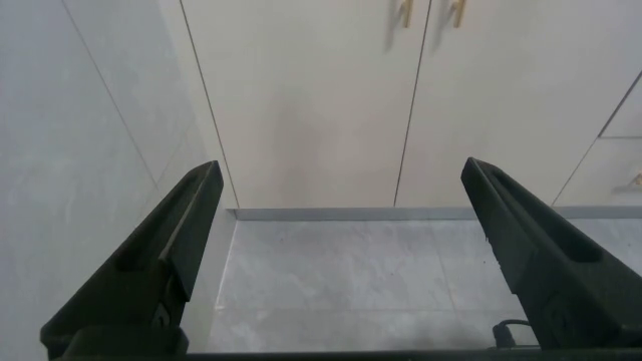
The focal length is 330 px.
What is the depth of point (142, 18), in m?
0.437
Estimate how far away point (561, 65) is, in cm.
56.3
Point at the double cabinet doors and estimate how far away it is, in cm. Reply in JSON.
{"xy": [402, 100], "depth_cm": 60.1}
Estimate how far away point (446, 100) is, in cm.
60.3
